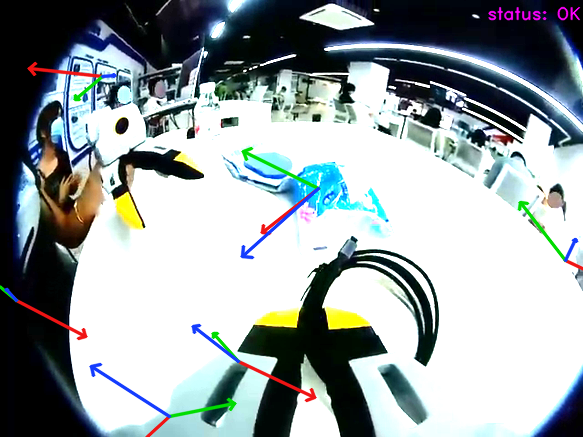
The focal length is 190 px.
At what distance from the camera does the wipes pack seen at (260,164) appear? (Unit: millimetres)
345 millimeters
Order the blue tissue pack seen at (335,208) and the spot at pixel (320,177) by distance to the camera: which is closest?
the blue tissue pack seen at (335,208)
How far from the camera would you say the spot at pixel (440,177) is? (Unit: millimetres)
498 millimeters
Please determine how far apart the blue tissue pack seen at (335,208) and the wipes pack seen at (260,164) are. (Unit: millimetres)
222 millimeters
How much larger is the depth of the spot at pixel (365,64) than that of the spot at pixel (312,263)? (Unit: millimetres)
3745 millimeters
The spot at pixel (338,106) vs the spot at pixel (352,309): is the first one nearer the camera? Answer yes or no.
no
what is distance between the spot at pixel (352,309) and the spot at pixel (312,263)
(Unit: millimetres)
63 millimeters
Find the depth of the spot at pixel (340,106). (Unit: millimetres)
3086 millimeters
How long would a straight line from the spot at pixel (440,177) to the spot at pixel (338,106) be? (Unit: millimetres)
3344 millimeters
